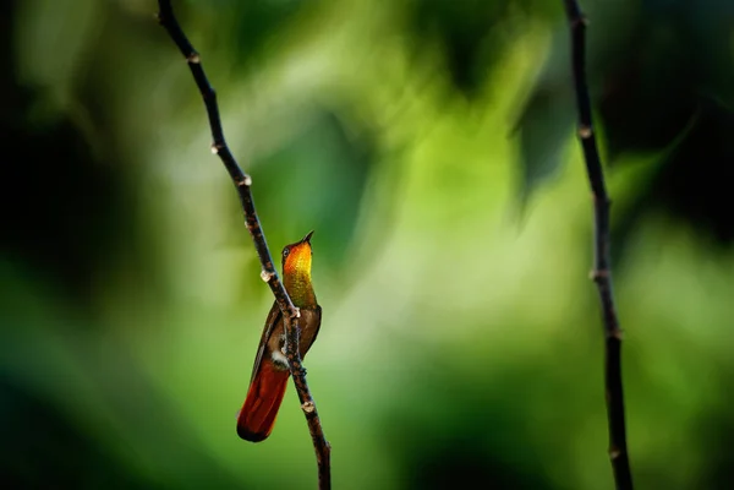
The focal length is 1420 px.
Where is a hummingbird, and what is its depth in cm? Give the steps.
Position in the image: (274, 347)
Edge pixels: (250, 440), (311, 232)
Apparent size = sqrt((311 - 250)^2 + (440 - 232)^2) = 217 px
Physical size ≈ 8.0 cm
Depth = focal length * physical size / apparent size = 1420 * 8.0 / 217 = 52.4 cm
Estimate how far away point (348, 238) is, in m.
0.595
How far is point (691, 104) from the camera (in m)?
0.587
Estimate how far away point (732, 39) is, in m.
0.574
